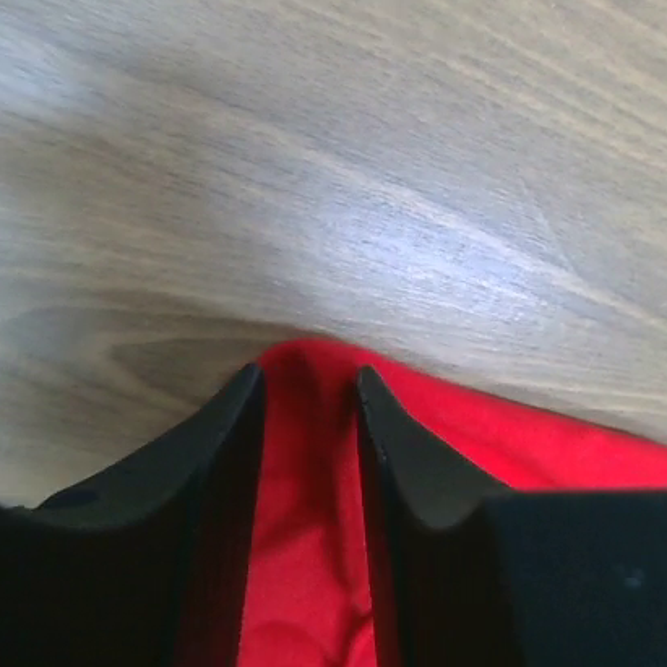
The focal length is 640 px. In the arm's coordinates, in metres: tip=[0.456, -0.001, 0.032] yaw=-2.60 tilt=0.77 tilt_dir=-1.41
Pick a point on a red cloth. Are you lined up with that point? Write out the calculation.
Red cloth: pixel (305, 615)
Spot straight below the gripper: (295, 369)
Error right in the image: about 0.003 m
Error up in the image: about -0.072 m
Image right, in the arm's axes = (cos(yaw), sin(yaw)) = (cos(-2.60), sin(-2.60)) = (-0.857, -0.516)
Image up, in the arm's axes = (-sin(yaw), cos(yaw)) = (0.516, -0.857)
Move = error right * image right + error up * image up = 0.003 * (-0.857, -0.516) + (-0.072) * (0.516, -0.857) = (-0.040, 0.060) m
Goal = tip + move = (0.456, -0.001) + (-0.040, 0.060) = (0.416, 0.059) m
Length of the move = sqrt((-0.040)^2 + 0.060^2) = 0.072 m
Lined up (within 0.02 m)? 0.072 >= 0.02, so no
